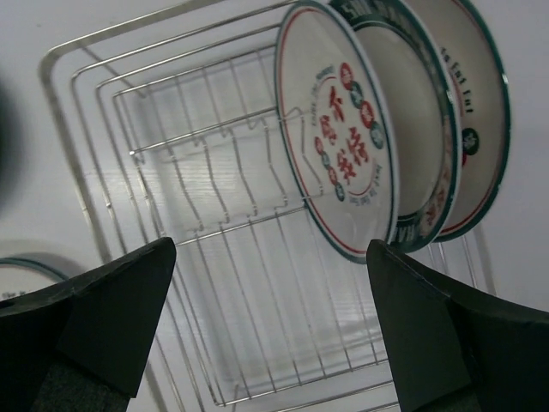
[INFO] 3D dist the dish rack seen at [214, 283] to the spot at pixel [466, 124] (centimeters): 29.9
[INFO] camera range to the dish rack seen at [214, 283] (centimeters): 39.0
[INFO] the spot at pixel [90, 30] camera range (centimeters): 36.5
